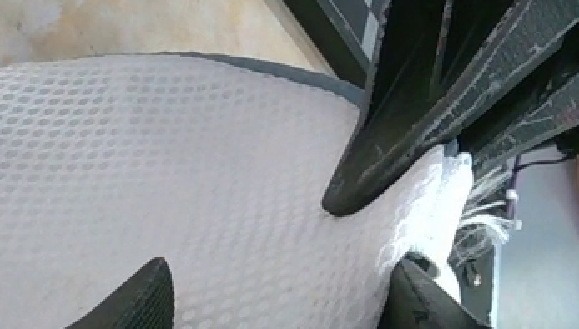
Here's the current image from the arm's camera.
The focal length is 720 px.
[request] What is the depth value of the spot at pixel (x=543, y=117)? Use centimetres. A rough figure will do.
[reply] 17 centimetres
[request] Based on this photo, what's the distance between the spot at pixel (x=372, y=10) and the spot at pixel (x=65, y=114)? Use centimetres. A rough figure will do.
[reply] 28 centimetres
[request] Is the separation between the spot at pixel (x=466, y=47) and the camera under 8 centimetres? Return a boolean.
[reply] false
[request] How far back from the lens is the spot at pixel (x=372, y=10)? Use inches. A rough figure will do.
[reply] 18 inches
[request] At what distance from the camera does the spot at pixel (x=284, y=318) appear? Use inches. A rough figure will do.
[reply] 6 inches
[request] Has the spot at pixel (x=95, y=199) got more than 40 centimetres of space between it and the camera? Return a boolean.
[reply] false
